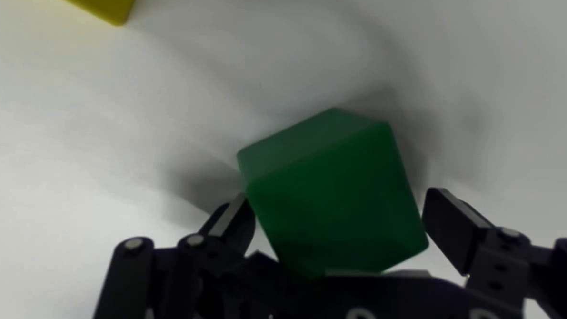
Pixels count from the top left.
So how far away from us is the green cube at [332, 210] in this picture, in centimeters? 12 cm.
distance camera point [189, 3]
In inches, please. 5 in.
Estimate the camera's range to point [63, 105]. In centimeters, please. 13 cm.
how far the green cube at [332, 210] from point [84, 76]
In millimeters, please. 110 mm.
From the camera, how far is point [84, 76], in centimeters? 13 cm.
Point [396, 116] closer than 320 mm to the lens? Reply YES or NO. YES.
